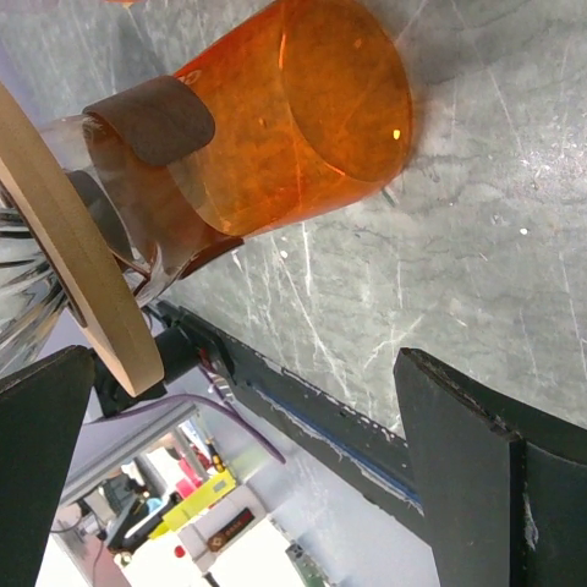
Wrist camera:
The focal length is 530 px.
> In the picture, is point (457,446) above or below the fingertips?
below
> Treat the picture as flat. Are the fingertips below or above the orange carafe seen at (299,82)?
below
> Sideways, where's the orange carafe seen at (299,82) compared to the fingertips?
right by 0.7 in
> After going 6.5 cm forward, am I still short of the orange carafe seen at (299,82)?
yes
